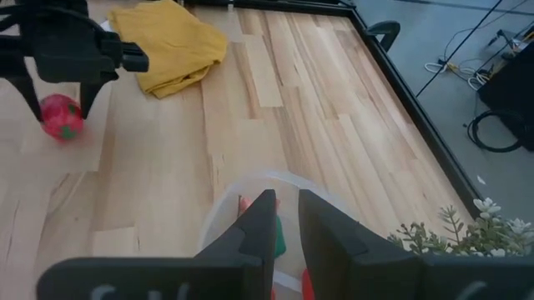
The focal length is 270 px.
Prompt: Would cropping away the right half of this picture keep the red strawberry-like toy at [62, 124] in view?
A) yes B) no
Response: A

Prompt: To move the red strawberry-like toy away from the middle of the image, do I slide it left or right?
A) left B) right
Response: A

